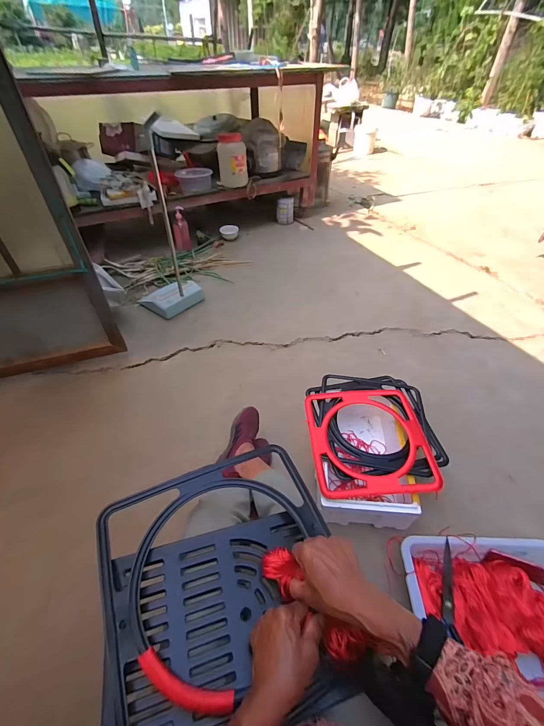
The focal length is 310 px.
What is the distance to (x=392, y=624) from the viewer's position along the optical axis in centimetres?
34.6

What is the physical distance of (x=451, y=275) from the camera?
77.86 inches

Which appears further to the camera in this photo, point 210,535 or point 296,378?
point 296,378

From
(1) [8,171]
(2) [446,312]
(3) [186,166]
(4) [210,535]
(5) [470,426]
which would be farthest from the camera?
(3) [186,166]

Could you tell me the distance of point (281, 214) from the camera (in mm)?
2454

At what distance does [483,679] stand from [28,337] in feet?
4.806

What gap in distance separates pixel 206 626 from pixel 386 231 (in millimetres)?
2632

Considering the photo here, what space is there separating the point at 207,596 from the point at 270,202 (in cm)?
275.6

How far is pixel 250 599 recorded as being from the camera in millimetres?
465

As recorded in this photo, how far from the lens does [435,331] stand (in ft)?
5.354

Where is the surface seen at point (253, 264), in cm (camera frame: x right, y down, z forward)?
(-12.1, -66.6, 212.1)

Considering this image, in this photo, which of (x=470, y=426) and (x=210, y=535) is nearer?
(x=210, y=535)

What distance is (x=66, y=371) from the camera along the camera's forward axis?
1.351 metres

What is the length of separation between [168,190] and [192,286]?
0.863m

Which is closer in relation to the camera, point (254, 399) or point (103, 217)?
point (254, 399)

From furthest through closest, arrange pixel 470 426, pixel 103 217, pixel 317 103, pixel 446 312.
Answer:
pixel 317 103 > pixel 103 217 > pixel 446 312 > pixel 470 426

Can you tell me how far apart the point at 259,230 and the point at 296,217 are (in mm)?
406

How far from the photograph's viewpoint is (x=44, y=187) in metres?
0.880

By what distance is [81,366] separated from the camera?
136.9 cm

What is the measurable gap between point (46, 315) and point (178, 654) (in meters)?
1.152

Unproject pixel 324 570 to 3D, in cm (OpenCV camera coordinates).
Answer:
(6.7, 26.3, 40.0)

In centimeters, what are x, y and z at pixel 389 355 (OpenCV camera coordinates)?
(54.1, -3.3, 144.5)

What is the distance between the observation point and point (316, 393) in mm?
1078
